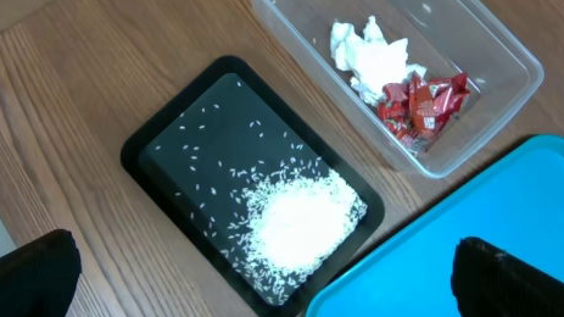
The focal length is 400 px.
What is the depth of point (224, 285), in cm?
45.9
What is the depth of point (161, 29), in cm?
52.7
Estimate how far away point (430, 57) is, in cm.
52.9
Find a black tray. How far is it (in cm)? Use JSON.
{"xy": [250, 135], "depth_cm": 49.7}
